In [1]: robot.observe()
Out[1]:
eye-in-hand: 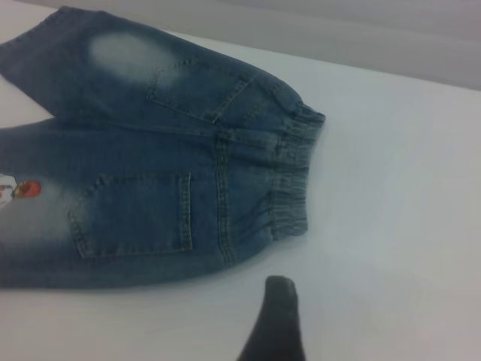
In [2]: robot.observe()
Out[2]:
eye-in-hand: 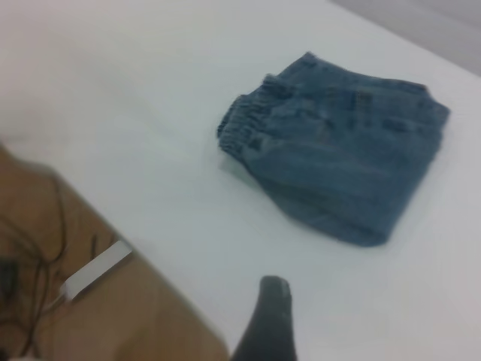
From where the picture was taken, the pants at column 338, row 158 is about 23.4 in away.
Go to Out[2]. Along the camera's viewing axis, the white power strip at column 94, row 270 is 20.7 in out.
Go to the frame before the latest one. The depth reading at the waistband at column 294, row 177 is 22.0 in.
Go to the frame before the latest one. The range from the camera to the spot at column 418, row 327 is 18.4 in.
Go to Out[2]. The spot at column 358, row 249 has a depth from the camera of 21.3 in.
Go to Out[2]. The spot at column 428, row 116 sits 25.8 in from the camera.
